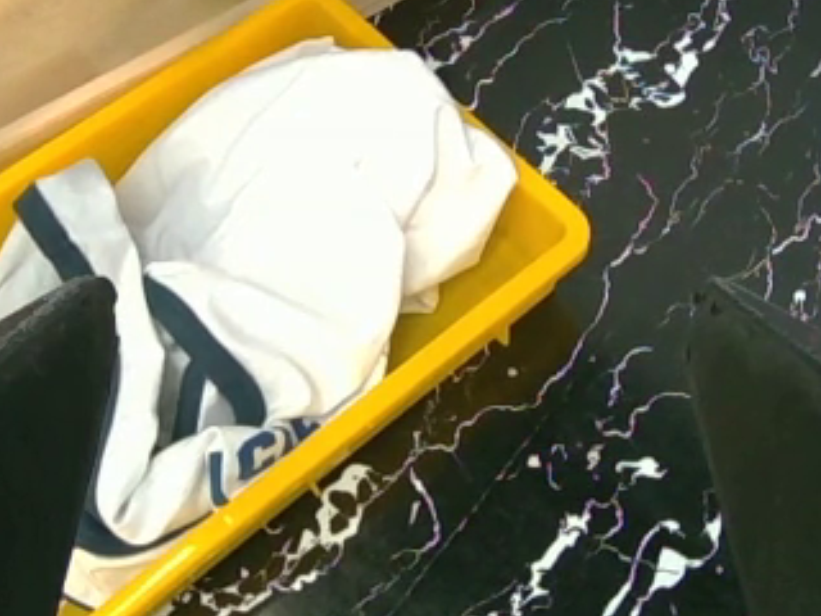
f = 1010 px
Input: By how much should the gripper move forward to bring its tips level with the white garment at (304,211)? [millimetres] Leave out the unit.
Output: 233
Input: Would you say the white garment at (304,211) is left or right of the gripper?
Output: left
